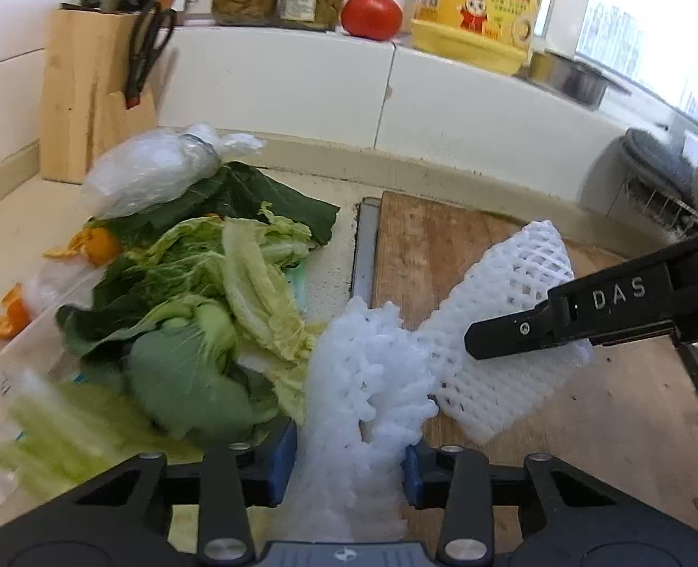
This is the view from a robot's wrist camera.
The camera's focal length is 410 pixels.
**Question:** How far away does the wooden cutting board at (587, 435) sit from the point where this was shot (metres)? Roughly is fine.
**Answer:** The depth is 0.21 metres.

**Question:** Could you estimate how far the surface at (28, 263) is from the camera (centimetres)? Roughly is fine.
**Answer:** I'd say 28 centimetres.

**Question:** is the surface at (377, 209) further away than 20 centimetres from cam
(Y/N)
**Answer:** Y

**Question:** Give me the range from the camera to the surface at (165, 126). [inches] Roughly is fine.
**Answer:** I'd estimate 18 inches.

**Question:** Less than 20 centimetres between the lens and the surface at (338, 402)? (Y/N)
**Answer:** Y

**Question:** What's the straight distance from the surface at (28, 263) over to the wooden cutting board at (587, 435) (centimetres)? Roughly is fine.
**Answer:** Just about 45 centimetres.

